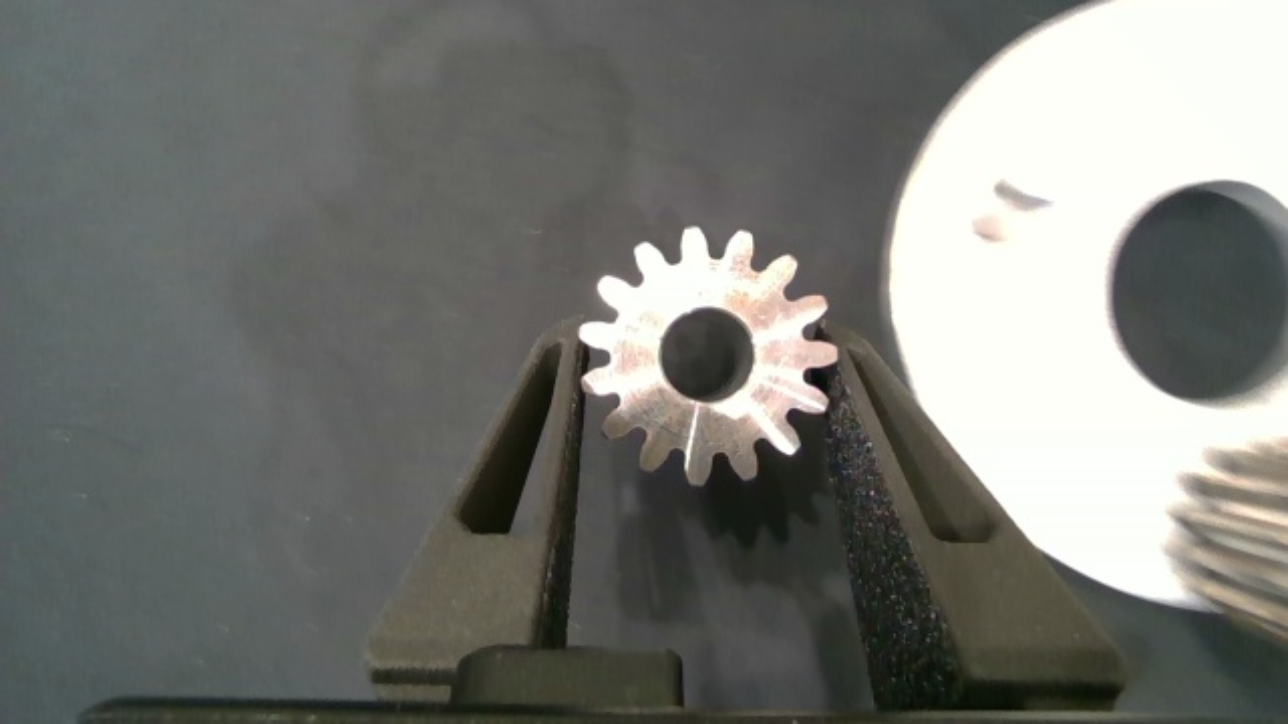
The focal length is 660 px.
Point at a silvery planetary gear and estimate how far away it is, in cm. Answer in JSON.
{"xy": [709, 312], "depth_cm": 11.5}
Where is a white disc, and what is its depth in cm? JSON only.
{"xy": [1123, 109], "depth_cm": 14.8}
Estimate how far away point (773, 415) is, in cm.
10.7
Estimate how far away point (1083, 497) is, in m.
0.144
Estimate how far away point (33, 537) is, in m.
0.155
